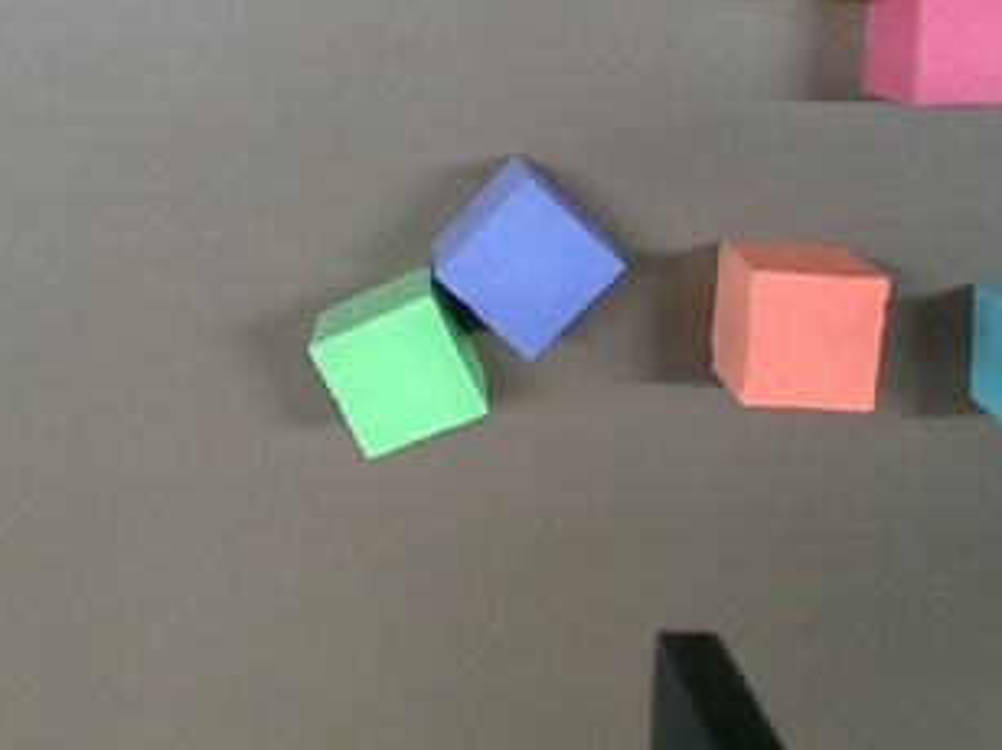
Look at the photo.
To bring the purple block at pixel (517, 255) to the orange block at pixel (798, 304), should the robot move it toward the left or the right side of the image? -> Right
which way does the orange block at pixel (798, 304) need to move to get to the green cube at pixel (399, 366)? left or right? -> Left
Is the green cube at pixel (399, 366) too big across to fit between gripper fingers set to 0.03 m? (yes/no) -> Yes
